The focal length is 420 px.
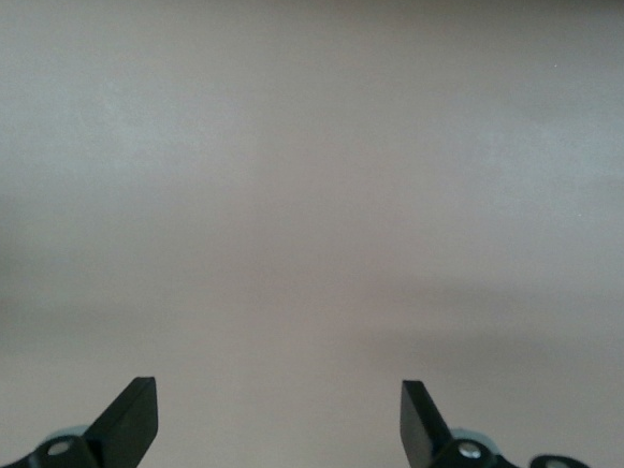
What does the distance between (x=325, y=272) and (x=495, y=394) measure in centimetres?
28.4

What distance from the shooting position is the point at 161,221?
0.533 metres

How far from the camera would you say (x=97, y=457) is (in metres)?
0.111

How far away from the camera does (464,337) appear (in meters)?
0.547

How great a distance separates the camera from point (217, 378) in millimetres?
552

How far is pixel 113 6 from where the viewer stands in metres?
0.510

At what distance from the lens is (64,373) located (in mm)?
550

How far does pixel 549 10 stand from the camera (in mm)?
510

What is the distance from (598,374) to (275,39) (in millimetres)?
609

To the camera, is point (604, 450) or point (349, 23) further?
point (604, 450)

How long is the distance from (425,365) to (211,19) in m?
0.520

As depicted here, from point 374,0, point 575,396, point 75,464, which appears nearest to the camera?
point 75,464

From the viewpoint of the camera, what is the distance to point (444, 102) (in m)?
0.521

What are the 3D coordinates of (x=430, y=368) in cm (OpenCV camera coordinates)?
(15.8, 18.0, 55.1)

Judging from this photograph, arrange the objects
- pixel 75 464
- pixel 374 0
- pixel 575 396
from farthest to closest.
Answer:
pixel 575 396, pixel 374 0, pixel 75 464

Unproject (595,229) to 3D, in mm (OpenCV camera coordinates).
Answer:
(367, -6, 535)

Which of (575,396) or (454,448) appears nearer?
(454,448)

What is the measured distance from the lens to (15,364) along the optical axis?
0.548 m

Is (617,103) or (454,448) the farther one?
(617,103)

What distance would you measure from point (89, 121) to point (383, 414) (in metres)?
0.542

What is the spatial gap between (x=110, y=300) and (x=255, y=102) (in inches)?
12.53

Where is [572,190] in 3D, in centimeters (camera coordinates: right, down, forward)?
(33.5, -5.6, 53.0)

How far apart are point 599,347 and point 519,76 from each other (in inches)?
14.60
